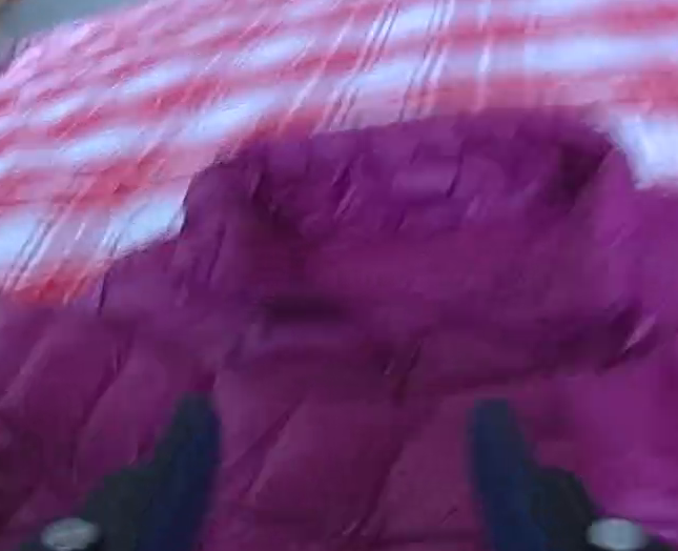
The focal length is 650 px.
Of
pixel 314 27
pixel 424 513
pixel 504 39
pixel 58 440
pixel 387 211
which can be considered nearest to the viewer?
pixel 424 513

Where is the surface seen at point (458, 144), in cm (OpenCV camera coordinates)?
(6.5, -7.1, 34.3)

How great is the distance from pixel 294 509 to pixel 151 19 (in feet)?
3.690

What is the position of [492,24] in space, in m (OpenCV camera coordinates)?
(0.152, -0.246, 0.590)

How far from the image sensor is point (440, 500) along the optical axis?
0.200m

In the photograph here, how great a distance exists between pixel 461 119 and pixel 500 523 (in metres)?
0.282

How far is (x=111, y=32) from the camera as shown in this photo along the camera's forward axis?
1156 millimetres

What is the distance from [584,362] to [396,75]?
37.7 centimetres

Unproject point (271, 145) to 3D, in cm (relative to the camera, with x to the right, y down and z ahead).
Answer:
(-3.9, -7.4, 36.2)

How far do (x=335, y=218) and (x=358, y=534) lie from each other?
0.676ft

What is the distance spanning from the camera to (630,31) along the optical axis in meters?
0.505

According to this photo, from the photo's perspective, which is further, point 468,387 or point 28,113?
point 28,113

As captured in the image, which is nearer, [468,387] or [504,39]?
[468,387]

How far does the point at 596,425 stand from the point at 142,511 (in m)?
0.172

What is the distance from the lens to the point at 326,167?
365 millimetres

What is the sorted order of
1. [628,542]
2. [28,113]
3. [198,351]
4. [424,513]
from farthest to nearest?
1. [28,113]
2. [198,351]
3. [424,513]
4. [628,542]

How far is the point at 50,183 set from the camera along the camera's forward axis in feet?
1.963

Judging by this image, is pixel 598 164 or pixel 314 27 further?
pixel 314 27

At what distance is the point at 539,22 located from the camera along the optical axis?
1.875 feet

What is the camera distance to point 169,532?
8.7 centimetres

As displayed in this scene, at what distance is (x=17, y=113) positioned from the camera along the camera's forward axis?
0.880 metres

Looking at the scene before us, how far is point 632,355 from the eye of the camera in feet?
0.742

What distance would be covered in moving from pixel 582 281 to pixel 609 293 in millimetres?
13
